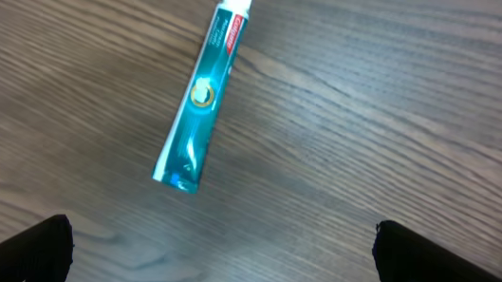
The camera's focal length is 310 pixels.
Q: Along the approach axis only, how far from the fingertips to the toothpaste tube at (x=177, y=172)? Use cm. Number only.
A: 10
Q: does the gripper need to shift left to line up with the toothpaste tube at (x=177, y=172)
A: yes
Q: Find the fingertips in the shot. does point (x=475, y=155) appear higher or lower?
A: higher
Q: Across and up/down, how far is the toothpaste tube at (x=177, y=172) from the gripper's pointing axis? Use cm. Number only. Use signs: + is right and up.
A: (-3, -5)
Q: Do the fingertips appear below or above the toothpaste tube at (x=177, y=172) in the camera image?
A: below
